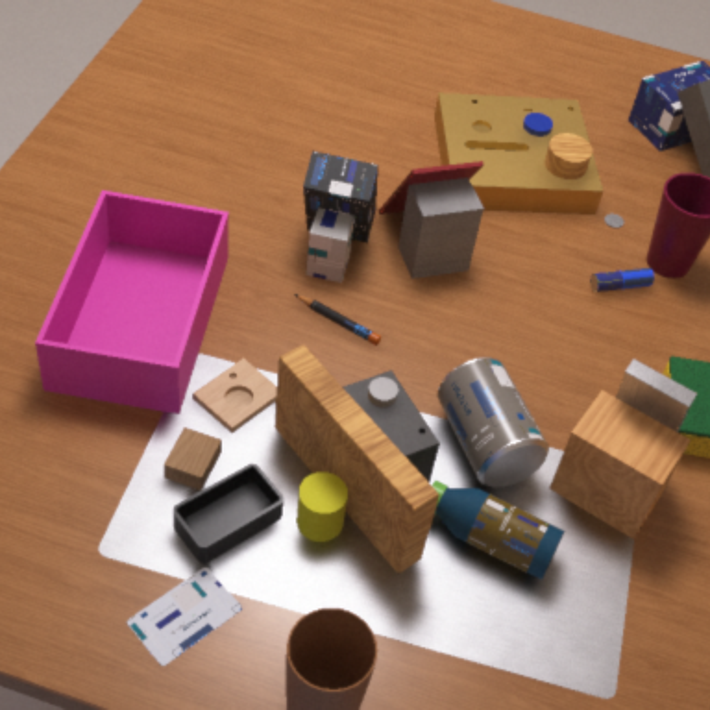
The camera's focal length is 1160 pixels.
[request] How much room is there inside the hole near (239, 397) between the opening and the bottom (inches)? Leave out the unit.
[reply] 0.3
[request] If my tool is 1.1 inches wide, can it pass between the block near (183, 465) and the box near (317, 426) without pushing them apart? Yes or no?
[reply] yes
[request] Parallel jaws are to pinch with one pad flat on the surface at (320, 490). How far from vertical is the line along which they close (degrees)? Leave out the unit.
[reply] 0
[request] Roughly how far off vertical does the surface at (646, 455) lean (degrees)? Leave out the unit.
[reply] 90
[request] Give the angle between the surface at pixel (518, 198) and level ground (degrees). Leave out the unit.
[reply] 90
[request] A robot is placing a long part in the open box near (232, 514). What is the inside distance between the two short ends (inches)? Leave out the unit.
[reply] 3.4
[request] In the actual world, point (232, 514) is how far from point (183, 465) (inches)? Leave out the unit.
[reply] 2.6
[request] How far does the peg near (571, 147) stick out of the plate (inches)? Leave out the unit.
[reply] 1.1
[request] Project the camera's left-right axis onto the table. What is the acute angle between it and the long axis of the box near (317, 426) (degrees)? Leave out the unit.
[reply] 53
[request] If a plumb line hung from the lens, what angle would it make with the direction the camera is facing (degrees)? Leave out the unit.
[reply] 41
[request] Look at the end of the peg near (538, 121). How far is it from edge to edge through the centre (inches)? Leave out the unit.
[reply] 1.4
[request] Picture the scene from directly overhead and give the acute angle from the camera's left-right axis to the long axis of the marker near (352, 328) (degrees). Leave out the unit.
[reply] 33
